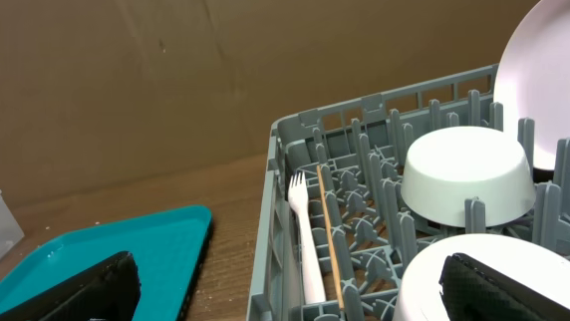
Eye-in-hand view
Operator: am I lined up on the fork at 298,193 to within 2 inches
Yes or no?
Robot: no
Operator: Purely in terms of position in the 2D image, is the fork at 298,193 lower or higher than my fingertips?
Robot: higher
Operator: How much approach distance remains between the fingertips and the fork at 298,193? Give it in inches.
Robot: 9.4 inches
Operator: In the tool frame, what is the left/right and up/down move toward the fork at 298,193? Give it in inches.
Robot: 0.3 inches right and 4.9 inches down
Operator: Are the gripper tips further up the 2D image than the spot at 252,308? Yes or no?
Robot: yes
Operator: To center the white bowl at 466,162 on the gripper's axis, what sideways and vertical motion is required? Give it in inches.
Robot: 6.0 inches right and 2.2 inches down
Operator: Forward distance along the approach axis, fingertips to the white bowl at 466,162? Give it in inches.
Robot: 7.1 inches
